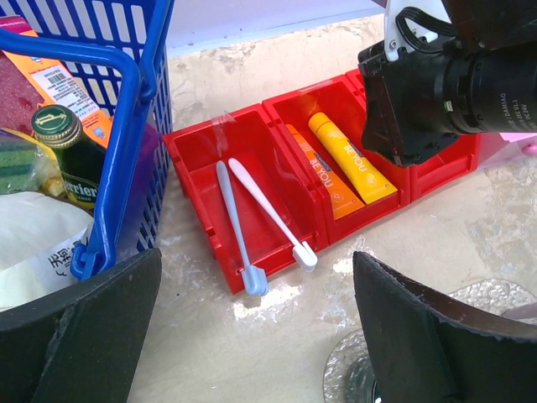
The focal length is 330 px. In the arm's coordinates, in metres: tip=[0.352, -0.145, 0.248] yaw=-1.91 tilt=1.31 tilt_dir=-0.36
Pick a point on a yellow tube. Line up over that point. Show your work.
Yellow tube: pixel (370, 182)
Spot straight below the gripper: (248, 321)
Error right in the picture ≈ 0.140 m
Error up in the picture ≈ 0.152 m
Picture right, in the arm's axes = (cos(yaw), sin(yaw)) = (cos(-1.91), sin(-1.91)) = (-0.333, -0.943)
Picture up, in the arm's axes = (-sin(yaw), cos(yaw)) = (0.943, -0.333)
Move = error right × picture right + error up × picture up = 0.140 × (-0.333, -0.943) + 0.152 × (0.943, -0.333) = (0.097, -0.183) m
Target = tip + move = (0.352, -0.145) + (0.097, -0.183) = (0.449, -0.328) m
Distance to move = √(0.097² + (-0.183)²) = 0.207 m
Lined up already (within 0.02 m)? 0.207 ≥ 0.02, so no
